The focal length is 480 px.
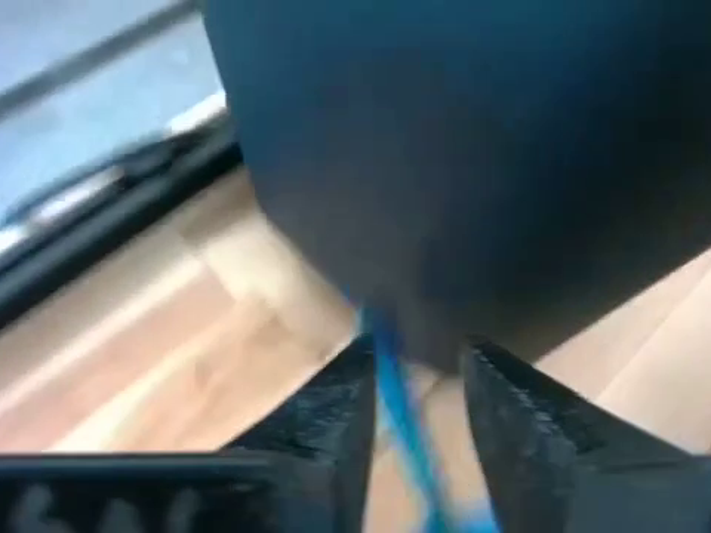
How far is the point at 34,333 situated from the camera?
204 millimetres

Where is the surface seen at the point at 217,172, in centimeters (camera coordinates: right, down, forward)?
(-6.4, -4.4, 22.6)

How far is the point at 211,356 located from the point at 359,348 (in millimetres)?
121

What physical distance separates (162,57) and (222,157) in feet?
4.493

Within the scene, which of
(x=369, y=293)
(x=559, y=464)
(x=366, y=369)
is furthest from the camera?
(x=369, y=293)

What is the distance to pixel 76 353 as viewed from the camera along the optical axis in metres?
0.200

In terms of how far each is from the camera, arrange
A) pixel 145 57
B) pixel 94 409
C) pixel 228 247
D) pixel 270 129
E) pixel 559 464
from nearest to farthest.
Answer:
1. pixel 559 464
2. pixel 270 129
3. pixel 94 409
4. pixel 228 247
5. pixel 145 57

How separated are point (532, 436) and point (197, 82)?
4.794 ft

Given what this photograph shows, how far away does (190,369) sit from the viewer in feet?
0.649

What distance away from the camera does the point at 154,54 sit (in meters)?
1.385

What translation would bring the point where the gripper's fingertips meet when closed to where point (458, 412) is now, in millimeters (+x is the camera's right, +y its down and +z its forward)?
(26, 38, 80)

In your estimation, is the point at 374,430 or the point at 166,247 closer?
the point at 374,430

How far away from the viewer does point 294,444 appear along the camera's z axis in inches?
2.35

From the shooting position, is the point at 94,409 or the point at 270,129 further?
the point at 94,409

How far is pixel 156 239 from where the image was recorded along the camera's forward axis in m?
0.220

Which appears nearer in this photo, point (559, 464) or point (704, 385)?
point (559, 464)

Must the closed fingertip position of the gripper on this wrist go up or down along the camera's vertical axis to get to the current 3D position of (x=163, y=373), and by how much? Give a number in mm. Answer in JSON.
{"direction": "down", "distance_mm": 23}

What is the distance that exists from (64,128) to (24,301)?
1.310m

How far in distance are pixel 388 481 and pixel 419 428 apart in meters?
0.023

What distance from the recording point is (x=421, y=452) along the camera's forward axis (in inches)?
7.21

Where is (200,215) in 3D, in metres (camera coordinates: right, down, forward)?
(-0.071, -0.023, 0.224)

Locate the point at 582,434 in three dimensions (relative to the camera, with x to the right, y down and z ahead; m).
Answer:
(0.030, 0.022, 0.061)

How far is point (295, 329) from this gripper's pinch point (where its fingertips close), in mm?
104

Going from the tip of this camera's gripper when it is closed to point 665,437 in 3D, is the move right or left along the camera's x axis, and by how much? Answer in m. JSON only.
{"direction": "right", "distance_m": 0.110}

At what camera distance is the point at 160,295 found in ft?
0.688

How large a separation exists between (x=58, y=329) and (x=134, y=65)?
139.3cm

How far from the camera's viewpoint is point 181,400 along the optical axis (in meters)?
0.193
